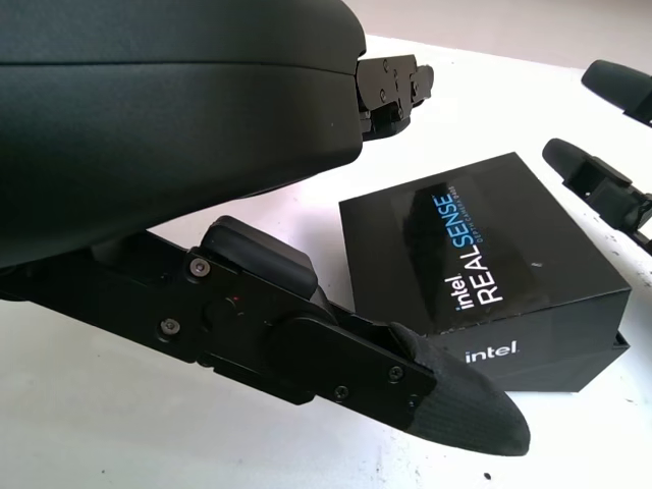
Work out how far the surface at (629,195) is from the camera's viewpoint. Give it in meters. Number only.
0.258

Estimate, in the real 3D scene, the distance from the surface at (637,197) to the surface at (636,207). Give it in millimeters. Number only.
7

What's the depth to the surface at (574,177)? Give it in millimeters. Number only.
292

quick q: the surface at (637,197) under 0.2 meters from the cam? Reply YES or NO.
NO

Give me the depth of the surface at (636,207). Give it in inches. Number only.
10.1

